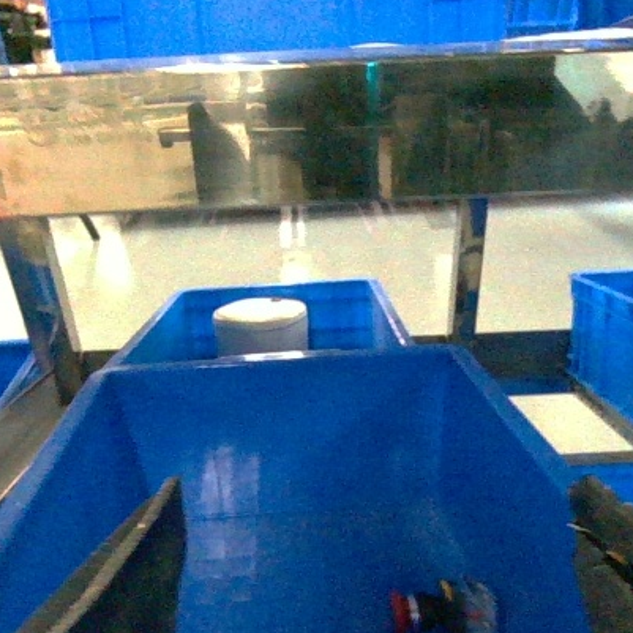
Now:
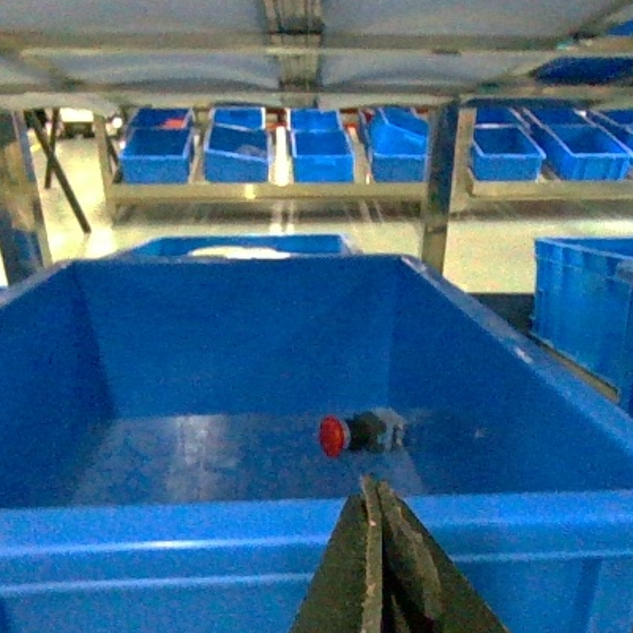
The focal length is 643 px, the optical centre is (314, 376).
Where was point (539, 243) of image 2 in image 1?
[576, 281]
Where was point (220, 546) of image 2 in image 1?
out of view
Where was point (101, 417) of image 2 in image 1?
hidden
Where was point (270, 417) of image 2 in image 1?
[318, 516]
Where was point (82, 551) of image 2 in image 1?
out of view
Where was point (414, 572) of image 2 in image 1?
on the gripper
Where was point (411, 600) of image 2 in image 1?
on the gripper
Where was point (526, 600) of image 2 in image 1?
out of view
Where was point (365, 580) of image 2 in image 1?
on the gripper
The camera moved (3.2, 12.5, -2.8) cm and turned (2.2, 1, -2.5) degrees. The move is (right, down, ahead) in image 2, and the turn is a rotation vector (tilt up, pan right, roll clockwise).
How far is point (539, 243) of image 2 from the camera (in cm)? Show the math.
Match in image 1: (576, 281)
Lens distortion: small
Corrected for the turn = (576, 281) rotated by (-2.2, -1, 2.5) degrees = (565, 318)
Shift in y = 318 - 243 = 75 px
Pixels from centre = 318 - 376 = -58 px
Depth = (focal length * move down - pixels from centre * move ahead) / shift = (643 * 12.5 - (-58) * (-2.8)) / 75 = (8037.5 - 162.4) / 75 = 7875.1 / 75 = 105.0 cm
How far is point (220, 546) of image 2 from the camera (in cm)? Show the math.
Match in image 1: out of view, so can't triangulate
Depth ≈ 18.2 cm
